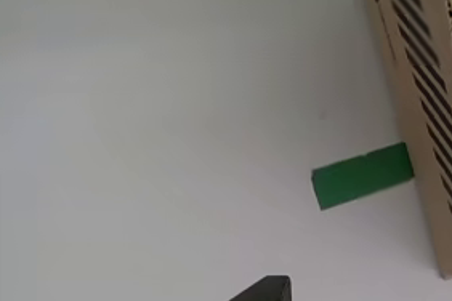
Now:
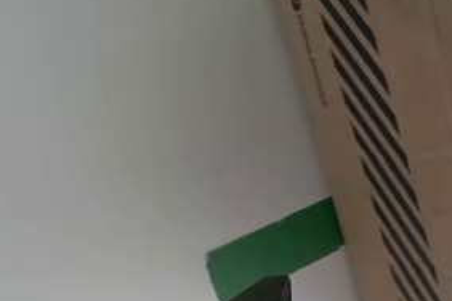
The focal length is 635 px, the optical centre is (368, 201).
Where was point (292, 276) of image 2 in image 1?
[374, 198]
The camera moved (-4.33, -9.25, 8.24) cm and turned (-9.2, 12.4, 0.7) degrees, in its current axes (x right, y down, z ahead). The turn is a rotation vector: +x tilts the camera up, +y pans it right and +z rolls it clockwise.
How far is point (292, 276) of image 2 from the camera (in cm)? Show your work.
Match in image 1: (374, 198)
Lens distortion: small
Corrected for the turn = (374, 198) rotated by (9.2, -12.4, -0.7) degrees = (233, 94)
Shift in y = 94 − 276 = -182 px
Pixels from centre = 94 − 201 = -107 px
Depth = (focal length × move down − pixels from centre × move ahead) / shift = (635 × (-9.25) − (-107) × 8.24) / (-182) = (-5873.75 − (-881.68)) / (-182) = -4992.07 / (-182) = 27.4 cm
